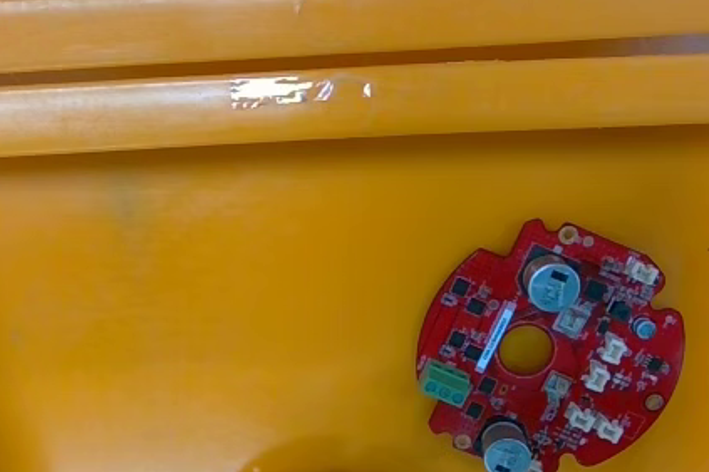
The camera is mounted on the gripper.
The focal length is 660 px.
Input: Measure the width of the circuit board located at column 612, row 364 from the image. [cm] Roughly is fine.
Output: Probably around 9 cm.
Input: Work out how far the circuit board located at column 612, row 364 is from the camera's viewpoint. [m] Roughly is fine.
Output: I'd say 0.23 m.
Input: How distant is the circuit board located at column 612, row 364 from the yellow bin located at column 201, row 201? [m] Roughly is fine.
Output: About 0.15 m apart.
